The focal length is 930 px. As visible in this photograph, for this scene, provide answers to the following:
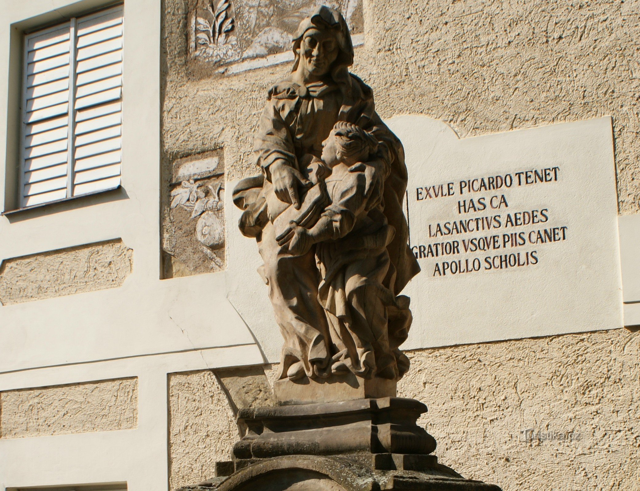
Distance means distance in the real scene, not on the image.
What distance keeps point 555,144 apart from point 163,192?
2950mm

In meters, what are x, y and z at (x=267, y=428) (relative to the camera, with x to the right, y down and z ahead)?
(-0.20, 0.72, 3.66)

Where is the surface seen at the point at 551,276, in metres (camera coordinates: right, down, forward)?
(1.38, 0.18, 5.55)

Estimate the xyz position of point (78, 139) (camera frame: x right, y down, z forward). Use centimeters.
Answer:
(-198, -87, 764)

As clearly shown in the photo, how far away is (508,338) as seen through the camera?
5.57 metres

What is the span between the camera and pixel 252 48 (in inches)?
276

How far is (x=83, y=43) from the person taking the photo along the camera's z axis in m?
7.80

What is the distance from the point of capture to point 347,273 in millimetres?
3625

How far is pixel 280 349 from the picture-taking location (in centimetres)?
633

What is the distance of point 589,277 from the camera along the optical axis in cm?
546

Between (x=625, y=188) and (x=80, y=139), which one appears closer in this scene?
(x=625, y=188)

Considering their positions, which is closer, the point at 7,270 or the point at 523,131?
the point at 523,131

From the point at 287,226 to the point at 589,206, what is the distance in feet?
8.48

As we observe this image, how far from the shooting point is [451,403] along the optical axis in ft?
18.4

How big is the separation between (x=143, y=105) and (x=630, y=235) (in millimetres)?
3844

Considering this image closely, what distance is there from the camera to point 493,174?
5875 millimetres

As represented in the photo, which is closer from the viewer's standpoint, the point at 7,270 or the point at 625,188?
the point at 625,188

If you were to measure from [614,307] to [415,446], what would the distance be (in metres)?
2.31

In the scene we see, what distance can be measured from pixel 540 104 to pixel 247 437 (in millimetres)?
3251

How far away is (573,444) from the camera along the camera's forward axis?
5215 millimetres

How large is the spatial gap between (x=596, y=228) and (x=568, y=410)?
1.09 m

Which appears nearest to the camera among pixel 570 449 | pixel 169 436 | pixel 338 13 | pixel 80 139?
pixel 338 13

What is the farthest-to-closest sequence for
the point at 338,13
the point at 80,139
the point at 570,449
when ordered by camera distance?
1. the point at 80,139
2. the point at 570,449
3. the point at 338,13
